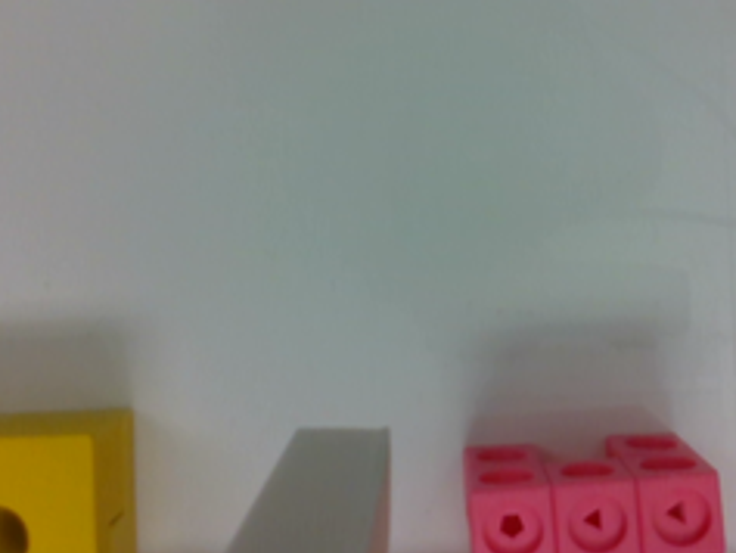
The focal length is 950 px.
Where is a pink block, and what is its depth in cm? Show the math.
Pixel: (594, 501)
Edge pixels: (555, 517), (635, 509)
Span in the image = √((635 - 555)² + (517 - 509)²) = 80 px
Actual span ≈ 1.9 cm
Depth = focal length × actual span / span in the image = 950 × 1.9 / 80 = 22.6 cm
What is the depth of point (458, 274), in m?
0.259
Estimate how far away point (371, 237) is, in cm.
25.9
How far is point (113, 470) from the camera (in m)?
0.243
